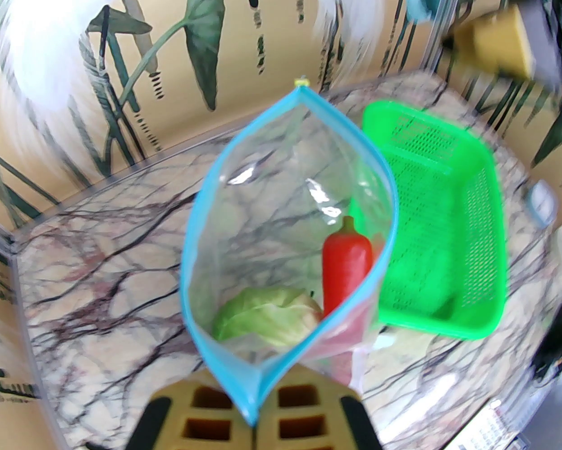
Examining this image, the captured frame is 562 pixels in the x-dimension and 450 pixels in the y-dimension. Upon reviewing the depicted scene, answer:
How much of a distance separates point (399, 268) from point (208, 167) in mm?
353

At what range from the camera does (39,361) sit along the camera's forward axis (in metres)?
0.316

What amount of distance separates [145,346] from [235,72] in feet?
1.518

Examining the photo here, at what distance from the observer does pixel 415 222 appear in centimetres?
46.9

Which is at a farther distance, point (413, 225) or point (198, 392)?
point (413, 225)

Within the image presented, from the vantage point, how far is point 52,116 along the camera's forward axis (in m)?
0.329

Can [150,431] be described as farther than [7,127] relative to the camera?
No

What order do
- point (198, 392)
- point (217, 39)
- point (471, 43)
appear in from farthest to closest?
1. point (217, 39)
2. point (471, 43)
3. point (198, 392)

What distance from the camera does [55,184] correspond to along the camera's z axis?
0.430 meters

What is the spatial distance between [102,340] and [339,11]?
69.6 centimetres

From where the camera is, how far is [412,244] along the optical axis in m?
0.450

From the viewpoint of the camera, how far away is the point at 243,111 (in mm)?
562

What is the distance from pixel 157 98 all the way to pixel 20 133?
0.794ft

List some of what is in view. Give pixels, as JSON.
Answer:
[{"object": "green cabbage", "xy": [267, 316]}, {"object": "red chili", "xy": [347, 262]}, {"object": "yellow slider", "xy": [302, 82]}]

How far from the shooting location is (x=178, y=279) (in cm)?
40.8

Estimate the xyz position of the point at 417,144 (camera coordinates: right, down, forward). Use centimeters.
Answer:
(25.8, -14.6, 50.3)

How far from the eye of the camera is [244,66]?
47.2 cm

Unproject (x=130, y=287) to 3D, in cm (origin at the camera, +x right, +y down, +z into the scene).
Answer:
(-21.8, 9.4, 39.5)
